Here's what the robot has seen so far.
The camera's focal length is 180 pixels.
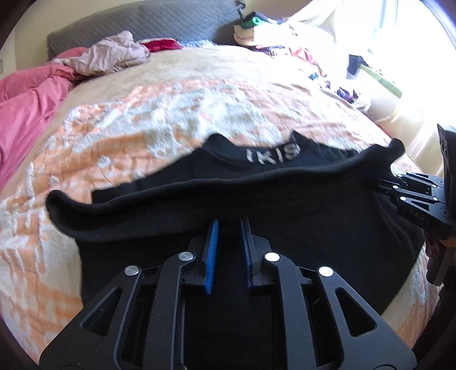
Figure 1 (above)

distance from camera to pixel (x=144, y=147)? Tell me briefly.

Maybe 0.217 metres.

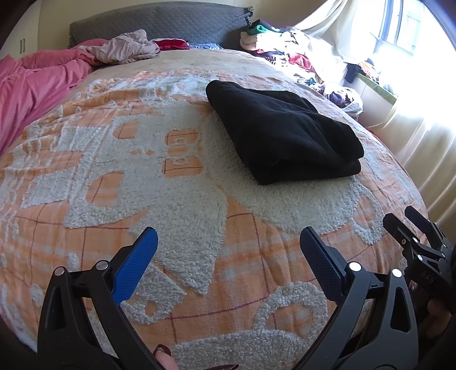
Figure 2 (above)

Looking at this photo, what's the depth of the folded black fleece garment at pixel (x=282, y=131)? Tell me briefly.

Estimated at 0.167 metres.

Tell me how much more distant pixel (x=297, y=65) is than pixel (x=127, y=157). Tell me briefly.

About 1.151 metres further away.

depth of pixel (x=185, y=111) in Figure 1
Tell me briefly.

0.290 metres or so.

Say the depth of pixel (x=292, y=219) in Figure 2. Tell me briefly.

Its depth is about 0.165 metres.

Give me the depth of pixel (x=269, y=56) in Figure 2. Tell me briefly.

The camera is 1.290 metres from pixel (x=269, y=56) in Figure 2.

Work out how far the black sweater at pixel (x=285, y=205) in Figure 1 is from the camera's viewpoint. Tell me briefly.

Estimated at 0.146 metres.

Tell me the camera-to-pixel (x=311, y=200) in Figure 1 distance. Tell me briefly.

It's roughly 0.150 metres from the lens.

